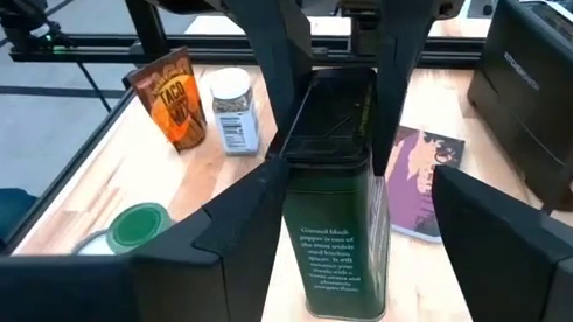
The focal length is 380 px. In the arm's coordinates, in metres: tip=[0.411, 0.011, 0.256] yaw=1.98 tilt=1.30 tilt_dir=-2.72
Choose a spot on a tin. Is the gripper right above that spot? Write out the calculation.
Tin: at (337, 208)
Where the gripper would land: (361, 179)
Error right in the picture: about -0.007 m
Error up in the picture: about -0.004 m
Picture right, in the arm's axes = (cos(yaw), sin(yaw)) = (cos(1.98), sin(1.98)) = (-0.398, 0.917)
Picture up, in the arm's axes = (-sin(yaw), cos(yaw)) = (-0.917, -0.398)
Move = error right * picture right + error up * picture up = -0.007 * (-0.398, 0.917) + (-0.004) * (-0.917, -0.398) = (0.006, -0.005) m
Target = tip + move = (0.411, 0.011) + (0.006, -0.005) = (0.417, 0.006) m
Length of the move = sqrt(0.006^2 + (-0.005)^2) = 0.008 m
Lined up (within 0.02 m)? 0.008 < 0.02, so yes
